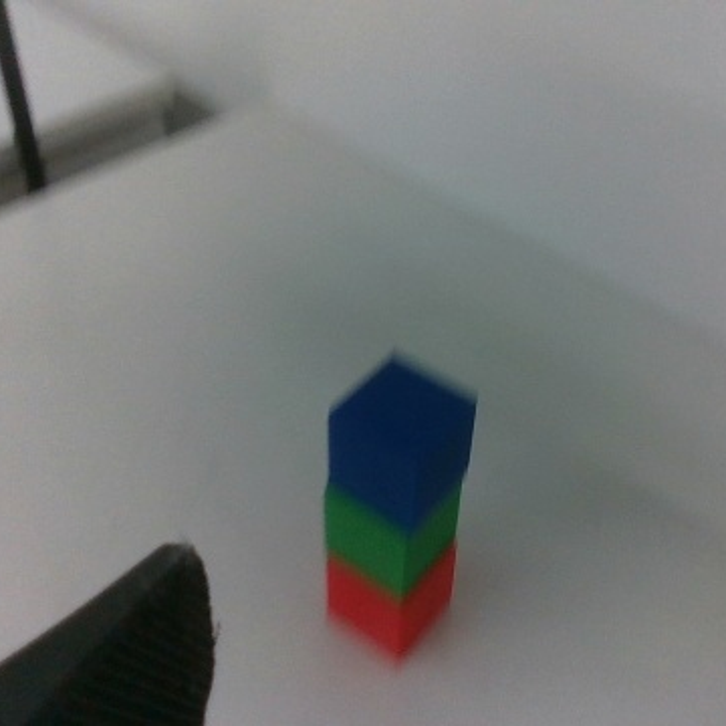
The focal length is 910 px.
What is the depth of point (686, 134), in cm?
64.8
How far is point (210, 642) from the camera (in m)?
0.118
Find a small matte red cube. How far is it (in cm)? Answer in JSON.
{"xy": [390, 618], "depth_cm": 46.9}
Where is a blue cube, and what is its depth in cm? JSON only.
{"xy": [404, 420], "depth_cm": 41.2}
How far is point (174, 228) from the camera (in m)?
0.762
